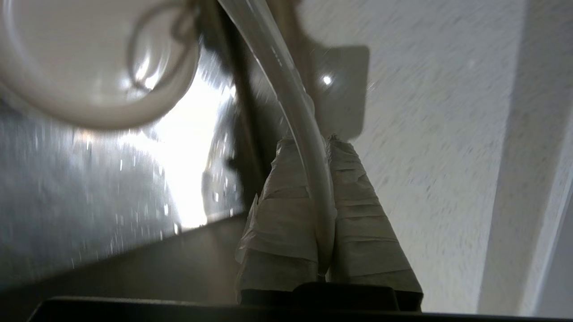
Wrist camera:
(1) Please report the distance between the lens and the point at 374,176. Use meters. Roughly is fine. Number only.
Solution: 0.22
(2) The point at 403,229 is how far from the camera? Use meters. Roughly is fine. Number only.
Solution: 0.24
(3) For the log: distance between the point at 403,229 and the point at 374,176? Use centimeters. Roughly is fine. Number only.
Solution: 6
